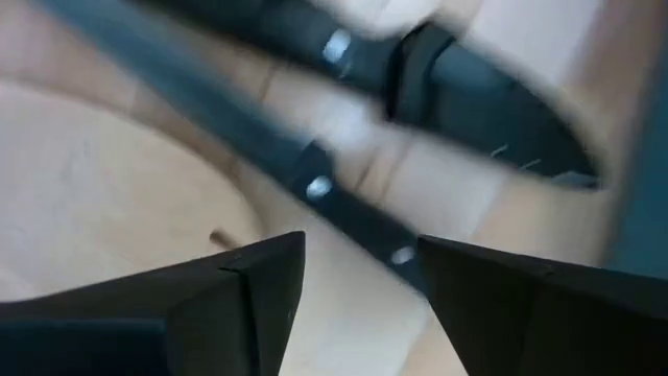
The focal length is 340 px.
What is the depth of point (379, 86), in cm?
10.6
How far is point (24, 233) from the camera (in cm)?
9.8
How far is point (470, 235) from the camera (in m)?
0.14
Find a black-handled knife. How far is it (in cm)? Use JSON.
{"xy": [140, 43], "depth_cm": 9.7}
